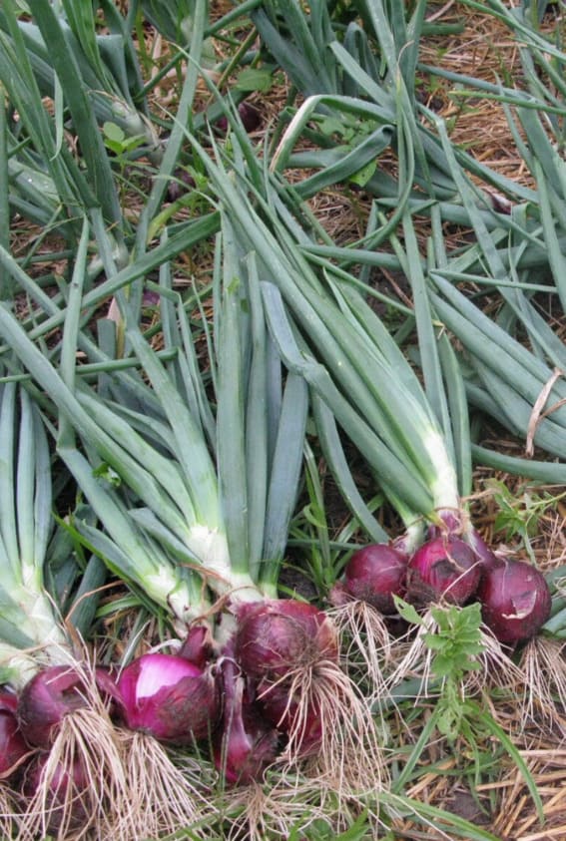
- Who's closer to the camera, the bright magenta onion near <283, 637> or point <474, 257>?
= bright magenta onion near <283, 637>
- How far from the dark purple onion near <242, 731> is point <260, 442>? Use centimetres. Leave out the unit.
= 21
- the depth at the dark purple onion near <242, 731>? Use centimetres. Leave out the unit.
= 95
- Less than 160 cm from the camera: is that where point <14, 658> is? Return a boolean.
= True
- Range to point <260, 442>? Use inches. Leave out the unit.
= 42
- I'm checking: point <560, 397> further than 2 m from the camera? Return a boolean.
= False
